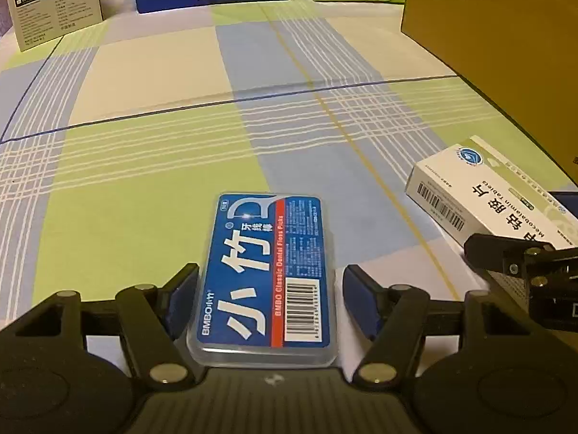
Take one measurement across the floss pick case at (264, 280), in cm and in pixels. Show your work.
Physical size ≈ 4.8 cm
Edges: (201, 279), (330, 282)
Size in pixels = sqrt((330 - 201)^2 + (282 - 279)^2) = 129 px
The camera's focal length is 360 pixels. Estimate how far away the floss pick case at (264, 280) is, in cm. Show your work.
Distance = focal length * physical size / size in pixels = 360 * 4.8 / 129 = 13.4 cm
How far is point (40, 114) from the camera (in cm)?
27.3
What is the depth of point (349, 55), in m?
0.354
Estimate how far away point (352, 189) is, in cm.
21.7
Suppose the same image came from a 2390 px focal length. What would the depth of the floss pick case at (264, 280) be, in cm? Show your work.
Distance = focal length * physical size / size in pixels = 2390 * 4.8 / 129 = 88.9 cm
